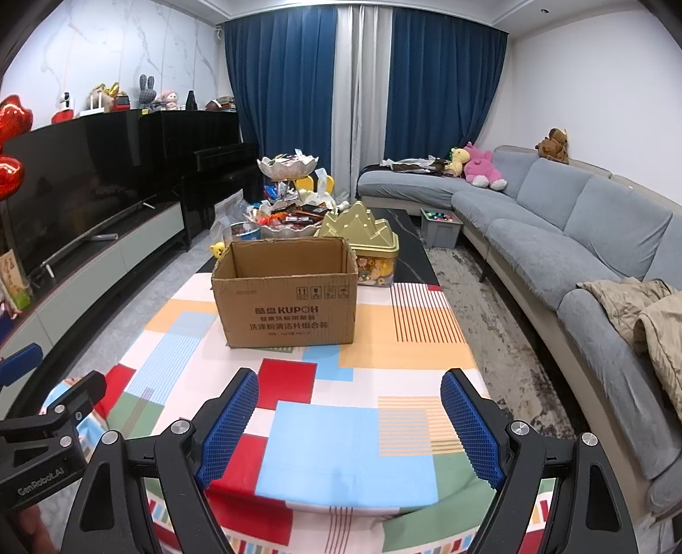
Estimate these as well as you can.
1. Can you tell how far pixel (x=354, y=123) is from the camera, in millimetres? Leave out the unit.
2486
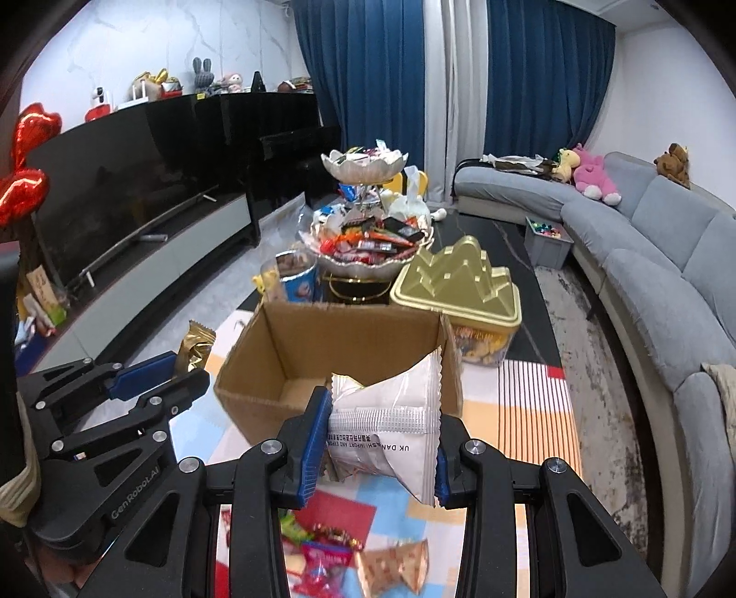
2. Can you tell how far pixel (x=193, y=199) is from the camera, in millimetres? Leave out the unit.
1422
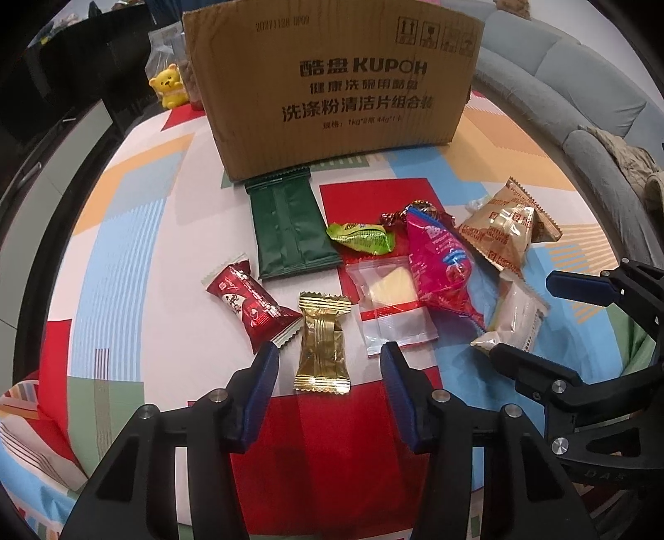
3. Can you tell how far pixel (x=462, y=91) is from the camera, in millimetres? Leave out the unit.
161
